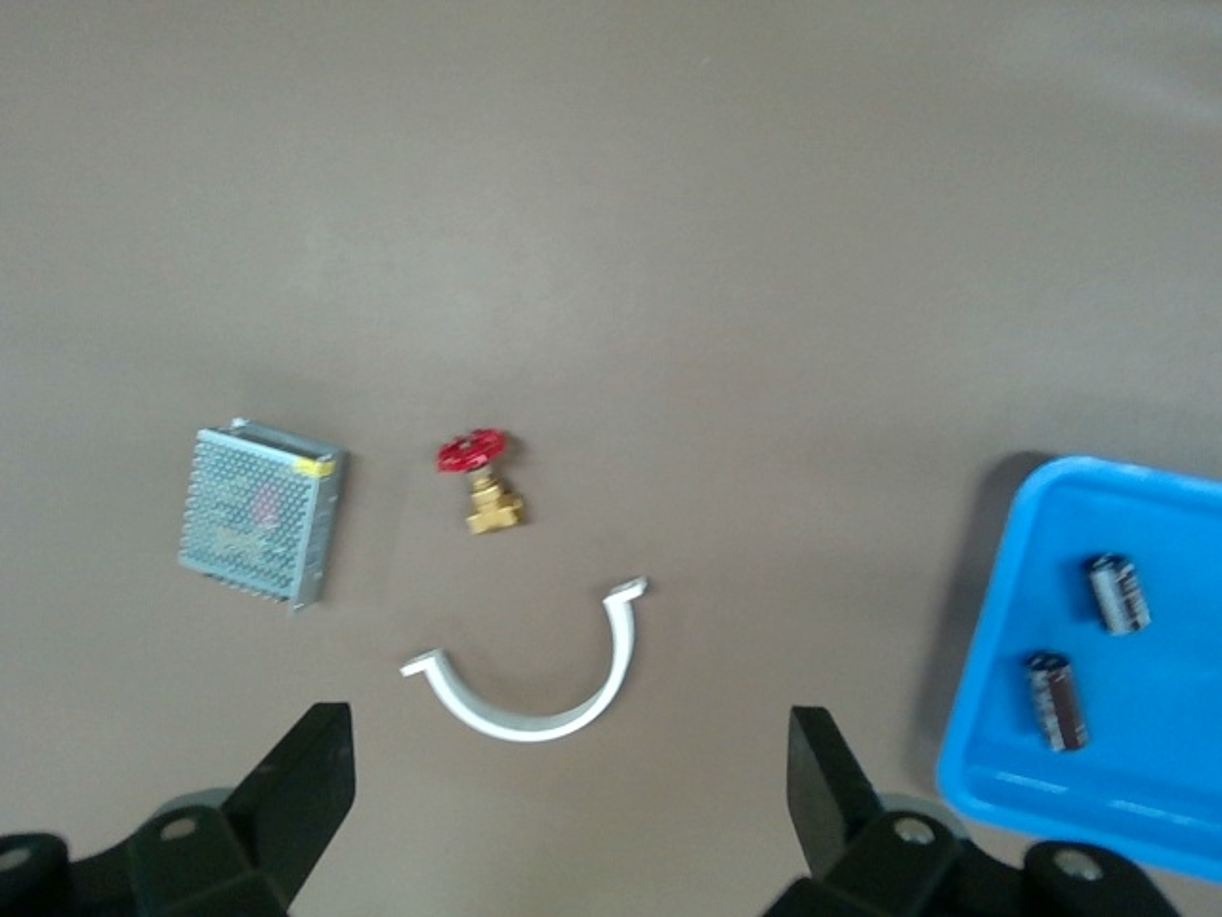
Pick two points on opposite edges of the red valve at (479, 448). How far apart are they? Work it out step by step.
Physical size ≈ 5.0 cm
Edge pixels: (438, 464), (504, 439)
Size in the image = √((504 - 438)² + (464 - 439)²) = 71 px
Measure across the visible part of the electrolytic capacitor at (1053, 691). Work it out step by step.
Physical size ≈ 6.6 cm
Edge pixels: (1043, 652), (1068, 749)
Size in the image = √((1068 - 1043)² + (749 - 652)²) = 100 px
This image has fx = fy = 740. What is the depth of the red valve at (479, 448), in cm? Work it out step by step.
Depth = focal length · physical size / size in the image = 740 · 5.0 / 71 = 52.1 cm
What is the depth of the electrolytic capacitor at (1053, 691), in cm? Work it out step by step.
Depth = focal length · physical size / size in the image = 740 · 6.6 / 100 = 48.8 cm
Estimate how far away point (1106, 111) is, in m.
0.47
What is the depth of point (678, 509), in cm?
54.7
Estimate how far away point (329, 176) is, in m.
0.55
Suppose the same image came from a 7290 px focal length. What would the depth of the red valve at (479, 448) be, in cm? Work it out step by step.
Depth = focal length · physical size / size in the image = 7290 · 5.0 / 71 = 513.4 cm
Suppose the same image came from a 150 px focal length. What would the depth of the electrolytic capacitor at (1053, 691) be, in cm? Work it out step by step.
Depth = focal length · physical size / size in the image = 150 · 6.6 / 100 = 9.9 cm
